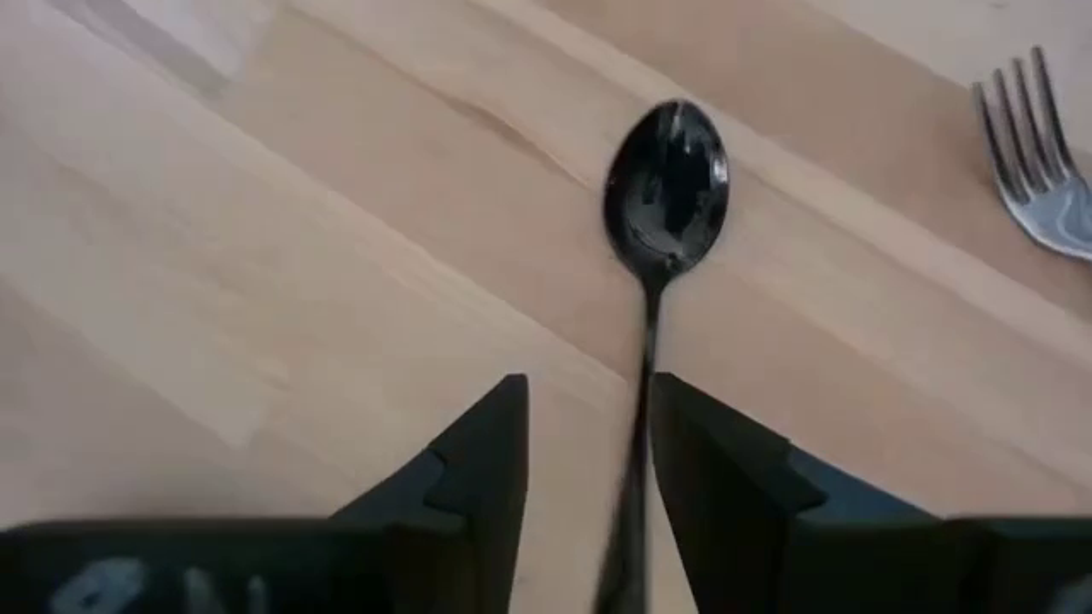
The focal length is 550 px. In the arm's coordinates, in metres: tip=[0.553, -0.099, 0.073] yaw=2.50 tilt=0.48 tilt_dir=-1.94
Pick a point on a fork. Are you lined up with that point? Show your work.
Fork: pixel (1036, 157)
Going straight down, the gripper lands at: (607, 387)
Error right in the picture ≈ 0.126 m
Error up in the picture ≈ 0.067 m
Picture right, in the arm's axes = (cos(yaw), sin(yaw)) = (cos(2.50), sin(2.50)) = (-0.801, 0.598)
Picture up, in the arm's axes = (-sin(yaw), cos(yaw)) = (-0.598, -0.801)
Move = error right · picture right + error up · picture up = 0.126 · (-0.801, 0.598) + 0.067 · (-0.598, -0.801) = (-0.141, 0.022) m
New position = tip + move = (0.553, -0.099) + (-0.141, 0.022) = (0.412, -0.077) m
Distance to move = √((-0.141)² + 0.022²) = 0.143 m
Lined up (within 0.02 m)? 0.143 ≥ 0.02, so no
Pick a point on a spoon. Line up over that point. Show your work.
Spoon: pixel (657, 272)
Going straight down, the gripper lands at: (607, 387)
Error right in the picture ≈ 0.016 m
Error up in the picture ≈ 0.034 m
Picture right, in the arm's axes = (cos(yaw), sin(yaw)) = (cos(2.50), sin(2.50)) = (-0.801, 0.598)
Picture up, in the arm's axes = (-sin(yaw), cos(yaw)) = (-0.598, -0.801)
Move = error right · picture right + error up · picture up = 0.016 · (-0.801, 0.598) + 0.034 · (-0.598, -0.801) = (-0.033, -0.018) m
New position = tip + move = (0.553, -0.099) + (-0.033, -0.018) = (0.520, -0.117) m
Distance to move = √((-0.033)² + (-0.018)²) = 0.038 m
Lined up before moving (within 0.02 m)? 0.038 ≥ 0.02, so no
